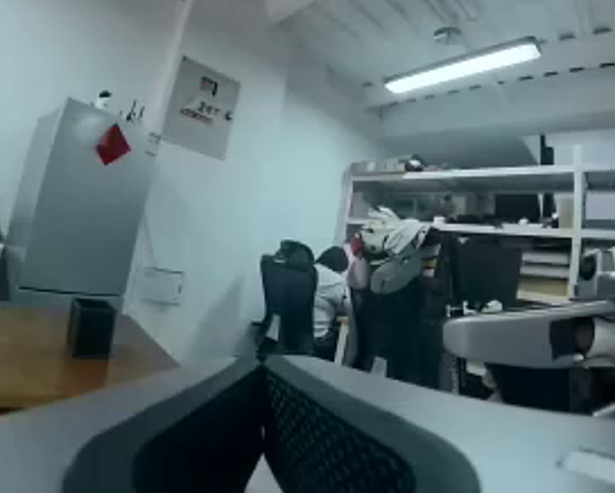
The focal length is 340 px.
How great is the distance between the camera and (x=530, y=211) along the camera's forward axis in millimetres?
4427

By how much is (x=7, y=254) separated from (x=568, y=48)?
13.436 feet

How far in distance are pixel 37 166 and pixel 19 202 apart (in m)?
0.31

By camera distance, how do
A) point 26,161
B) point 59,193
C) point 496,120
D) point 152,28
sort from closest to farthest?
point 59,193
point 26,161
point 152,28
point 496,120

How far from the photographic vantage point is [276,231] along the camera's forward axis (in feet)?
9.34

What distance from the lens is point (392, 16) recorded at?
229.1 centimetres

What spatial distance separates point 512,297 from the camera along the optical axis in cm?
189.8

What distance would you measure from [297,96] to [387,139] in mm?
1422

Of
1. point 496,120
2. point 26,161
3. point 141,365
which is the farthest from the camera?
point 496,120

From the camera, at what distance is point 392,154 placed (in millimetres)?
4073

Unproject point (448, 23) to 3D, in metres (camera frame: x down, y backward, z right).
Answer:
(-1.685, -2.254, 1.152)

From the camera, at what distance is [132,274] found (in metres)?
1.84

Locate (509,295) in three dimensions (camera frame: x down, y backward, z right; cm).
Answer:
(30.6, -191.0, 118.5)

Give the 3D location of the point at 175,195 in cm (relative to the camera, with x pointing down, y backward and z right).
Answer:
(-30.4, -197.6, -81.2)

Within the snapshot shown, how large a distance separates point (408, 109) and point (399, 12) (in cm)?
153.3

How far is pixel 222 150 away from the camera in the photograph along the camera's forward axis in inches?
85.66

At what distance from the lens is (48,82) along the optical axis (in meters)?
1.51

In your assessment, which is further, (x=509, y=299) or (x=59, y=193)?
(x=509, y=299)

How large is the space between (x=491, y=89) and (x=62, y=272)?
3813 mm

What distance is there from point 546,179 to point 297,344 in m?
2.23

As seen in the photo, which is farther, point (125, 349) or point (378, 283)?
point (378, 283)

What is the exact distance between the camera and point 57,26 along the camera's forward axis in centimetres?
146.0

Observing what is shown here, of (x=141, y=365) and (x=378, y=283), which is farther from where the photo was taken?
(x=378, y=283)
